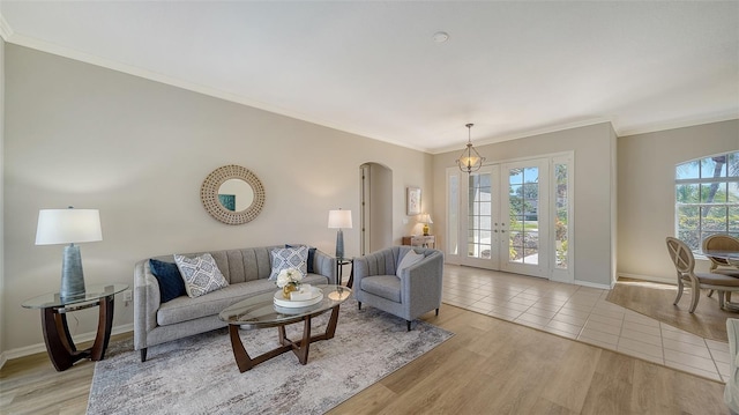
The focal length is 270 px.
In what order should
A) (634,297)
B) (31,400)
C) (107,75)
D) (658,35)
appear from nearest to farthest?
(31,400) → (658,35) → (107,75) → (634,297)

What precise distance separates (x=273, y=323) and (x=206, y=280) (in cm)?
123

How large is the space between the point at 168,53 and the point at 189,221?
1812 mm

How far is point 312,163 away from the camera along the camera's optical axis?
4.50m

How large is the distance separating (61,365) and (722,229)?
8.68 meters

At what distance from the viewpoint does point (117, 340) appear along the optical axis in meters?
2.76

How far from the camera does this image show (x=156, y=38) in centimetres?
249

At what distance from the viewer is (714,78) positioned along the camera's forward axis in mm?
3150

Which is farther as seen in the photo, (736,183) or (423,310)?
(736,183)

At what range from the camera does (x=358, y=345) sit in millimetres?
2693

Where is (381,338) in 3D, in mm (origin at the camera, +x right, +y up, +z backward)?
(126, -1358, -2852)

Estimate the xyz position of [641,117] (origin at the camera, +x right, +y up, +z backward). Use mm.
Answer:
(4461, 1478, -4496)

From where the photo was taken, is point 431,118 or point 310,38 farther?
point 431,118

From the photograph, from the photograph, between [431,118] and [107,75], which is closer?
[107,75]

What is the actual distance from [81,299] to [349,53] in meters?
3.19

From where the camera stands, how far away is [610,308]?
145 inches

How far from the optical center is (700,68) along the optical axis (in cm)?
294

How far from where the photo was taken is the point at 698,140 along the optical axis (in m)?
4.62

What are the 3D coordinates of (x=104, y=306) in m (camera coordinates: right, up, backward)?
(-2.29, -0.86, -2.37)

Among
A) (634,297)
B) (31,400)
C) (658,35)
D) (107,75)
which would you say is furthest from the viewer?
(634,297)

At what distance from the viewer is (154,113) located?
3115 millimetres

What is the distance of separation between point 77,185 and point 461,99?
449 cm

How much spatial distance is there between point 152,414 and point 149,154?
2571mm
